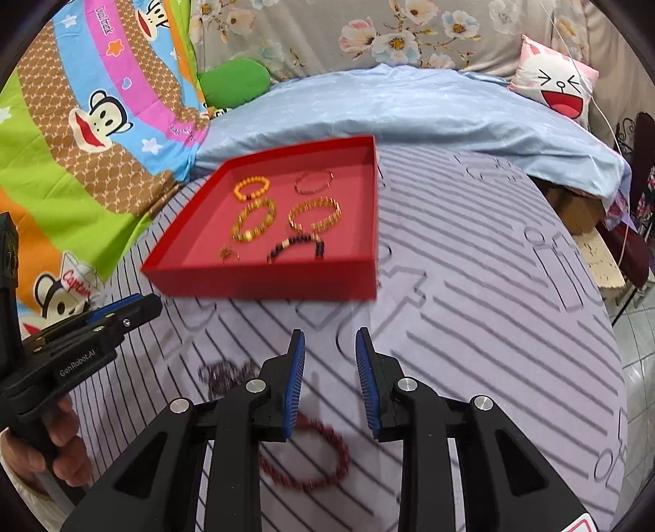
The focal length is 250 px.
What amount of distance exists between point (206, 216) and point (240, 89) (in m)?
0.916

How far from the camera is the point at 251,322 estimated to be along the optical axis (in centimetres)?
20.9

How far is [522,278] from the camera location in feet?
0.578

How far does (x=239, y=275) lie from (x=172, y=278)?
0.084 meters

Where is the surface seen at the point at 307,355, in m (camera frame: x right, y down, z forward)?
(-0.016, 0.059, 0.181)

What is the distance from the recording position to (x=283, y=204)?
1.040 ft

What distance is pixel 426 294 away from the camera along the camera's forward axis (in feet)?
0.630

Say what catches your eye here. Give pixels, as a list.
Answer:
- dark red bracelet [310, 459]

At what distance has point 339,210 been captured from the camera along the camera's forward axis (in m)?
0.272

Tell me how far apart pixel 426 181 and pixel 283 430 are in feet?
1.030

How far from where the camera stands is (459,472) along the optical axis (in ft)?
0.339

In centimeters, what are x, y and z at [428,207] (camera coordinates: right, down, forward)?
(11.0, -7.5, 25.8)

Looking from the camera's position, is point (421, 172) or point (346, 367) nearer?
point (346, 367)

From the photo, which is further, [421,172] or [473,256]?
[421,172]

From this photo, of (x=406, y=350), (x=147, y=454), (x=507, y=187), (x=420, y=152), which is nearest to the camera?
(x=147, y=454)

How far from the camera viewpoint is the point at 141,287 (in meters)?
0.276

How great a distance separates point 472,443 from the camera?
54 millimetres

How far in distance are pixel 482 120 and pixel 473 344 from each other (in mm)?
466
